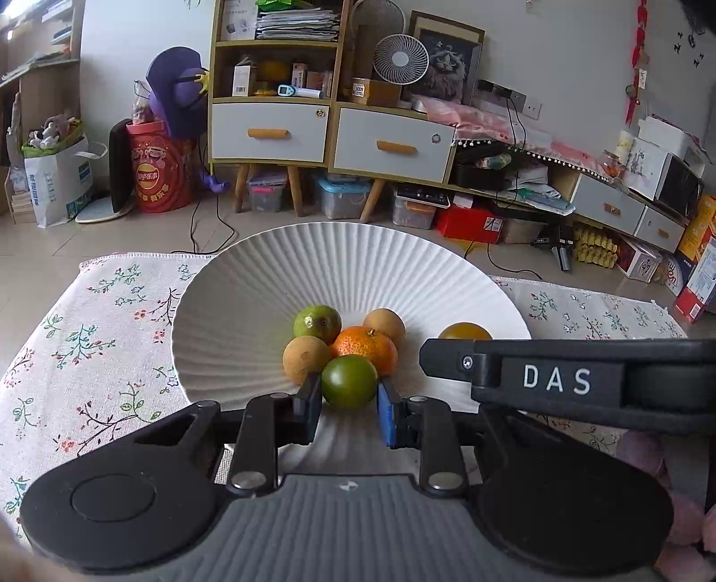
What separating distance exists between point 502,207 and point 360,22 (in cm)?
82.0

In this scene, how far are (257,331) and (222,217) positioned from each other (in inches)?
38.04

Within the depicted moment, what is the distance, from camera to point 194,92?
81.2 cm

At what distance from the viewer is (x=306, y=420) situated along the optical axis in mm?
107

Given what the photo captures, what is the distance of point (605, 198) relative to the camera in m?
0.988

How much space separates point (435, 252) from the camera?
25.0cm

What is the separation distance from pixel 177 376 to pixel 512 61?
1.454m

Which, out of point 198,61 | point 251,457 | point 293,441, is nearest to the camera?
point 251,457

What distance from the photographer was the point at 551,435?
70 millimetres

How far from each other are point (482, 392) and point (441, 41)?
4.218 feet

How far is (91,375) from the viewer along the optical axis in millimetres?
166

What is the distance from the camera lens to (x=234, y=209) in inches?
41.70

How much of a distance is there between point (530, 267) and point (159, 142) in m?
1.350

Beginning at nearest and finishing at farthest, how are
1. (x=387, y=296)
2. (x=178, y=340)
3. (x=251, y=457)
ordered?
1. (x=251, y=457)
2. (x=178, y=340)
3. (x=387, y=296)

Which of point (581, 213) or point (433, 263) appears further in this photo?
point (581, 213)

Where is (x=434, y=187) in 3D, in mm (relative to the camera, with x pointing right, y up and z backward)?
(293, 406, -1062)

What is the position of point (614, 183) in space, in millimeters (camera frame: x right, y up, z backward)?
(1072, 494, -954)

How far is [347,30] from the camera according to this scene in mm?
713

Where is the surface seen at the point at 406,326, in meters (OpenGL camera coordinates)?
(0.039, -0.014, -0.224)

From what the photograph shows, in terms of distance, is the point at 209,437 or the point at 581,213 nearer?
the point at 209,437

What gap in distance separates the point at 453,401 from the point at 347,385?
0.061 m

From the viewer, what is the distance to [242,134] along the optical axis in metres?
0.870

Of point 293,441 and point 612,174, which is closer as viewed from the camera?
point 293,441
